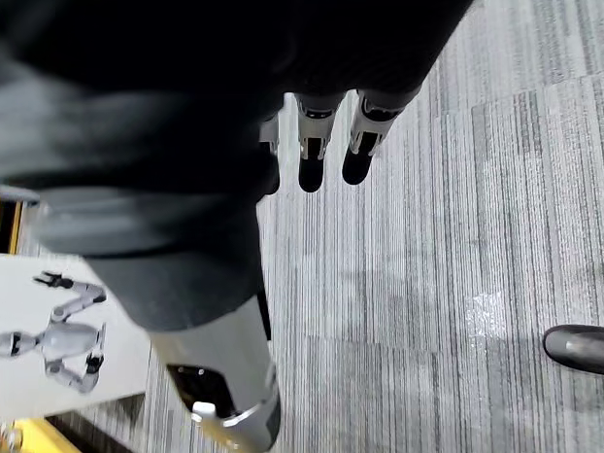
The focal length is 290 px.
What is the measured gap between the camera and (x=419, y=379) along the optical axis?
1.717ft

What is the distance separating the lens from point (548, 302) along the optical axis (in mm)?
449

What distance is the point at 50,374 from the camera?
2.504 feet

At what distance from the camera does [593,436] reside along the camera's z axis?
39.2 centimetres

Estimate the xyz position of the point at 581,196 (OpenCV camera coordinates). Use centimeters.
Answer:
(42.3, -4.5, 44.9)

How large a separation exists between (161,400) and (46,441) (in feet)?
1.63

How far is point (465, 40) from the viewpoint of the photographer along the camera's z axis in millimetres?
569

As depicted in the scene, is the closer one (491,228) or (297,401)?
(491,228)

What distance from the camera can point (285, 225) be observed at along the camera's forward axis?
2.444 feet

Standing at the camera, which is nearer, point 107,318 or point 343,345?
point 343,345

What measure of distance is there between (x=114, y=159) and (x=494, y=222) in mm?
580

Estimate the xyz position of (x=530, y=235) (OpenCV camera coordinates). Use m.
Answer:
(0.366, 0.015, 0.475)

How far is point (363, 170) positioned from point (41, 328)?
3.231 ft

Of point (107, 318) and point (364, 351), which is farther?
point (107, 318)

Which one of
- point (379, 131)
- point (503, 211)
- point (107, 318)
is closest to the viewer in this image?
point (379, 131)

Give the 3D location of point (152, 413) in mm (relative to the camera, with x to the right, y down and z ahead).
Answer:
(-538, 674, 1017)

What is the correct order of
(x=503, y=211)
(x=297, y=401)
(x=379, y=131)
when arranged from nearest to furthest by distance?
(x=379, y=131)
(x=503, y=211)
(x=297, y=401)

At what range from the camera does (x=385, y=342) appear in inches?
22.18

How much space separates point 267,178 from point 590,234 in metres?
0.57

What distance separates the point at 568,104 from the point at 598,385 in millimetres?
426

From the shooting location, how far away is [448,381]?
500 millimetres

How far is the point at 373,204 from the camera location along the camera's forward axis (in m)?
0.62

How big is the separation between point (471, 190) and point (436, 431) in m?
0.43
